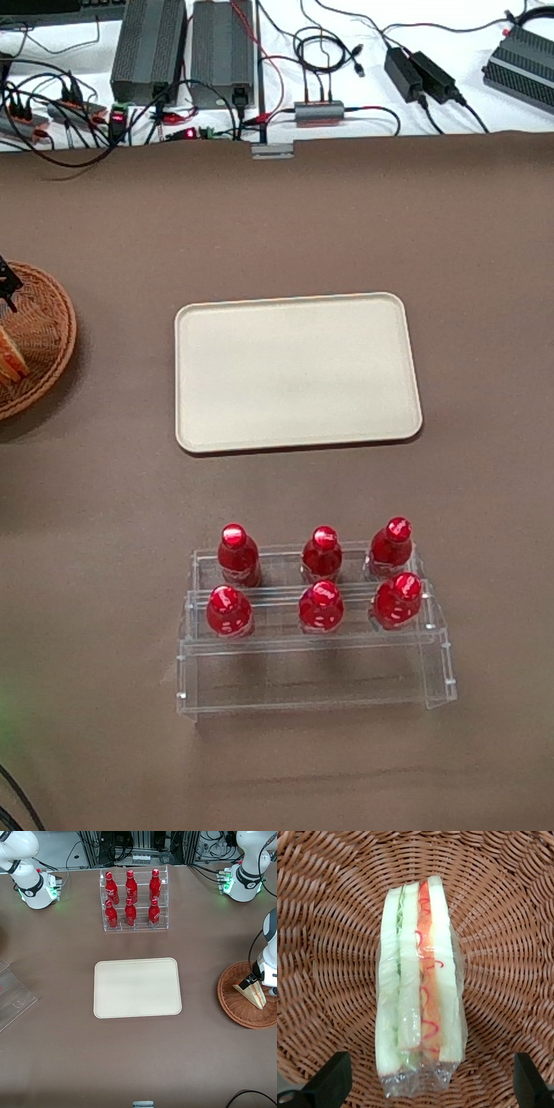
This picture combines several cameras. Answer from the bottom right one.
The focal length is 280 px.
- Is the basket near [533, 929] positioned to the left or right of the gripper in this frame?
= right
- Say the move that gets the fingers lined up with the sandwich near [418, 987]. In mm, please. Use signs: + is right and up.
= -10, 40
- How far is the basket near [533, 929] beyond where the jaws currently end, along the gripper axis, in mm?
= 100
- How far is it, along the gripper's heading, from the fingertips to the sandwich near [418, 987], in mm?
= 11
